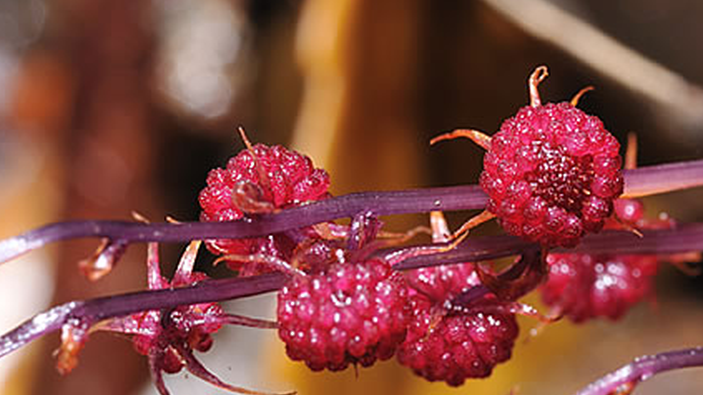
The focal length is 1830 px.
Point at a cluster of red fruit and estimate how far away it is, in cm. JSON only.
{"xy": [419, 302], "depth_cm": 4.2}
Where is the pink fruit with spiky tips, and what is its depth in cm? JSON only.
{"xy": [172, 332], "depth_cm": 4.0}
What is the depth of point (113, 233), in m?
0.04
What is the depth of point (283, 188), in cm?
4.0
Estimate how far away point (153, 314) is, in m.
0.04
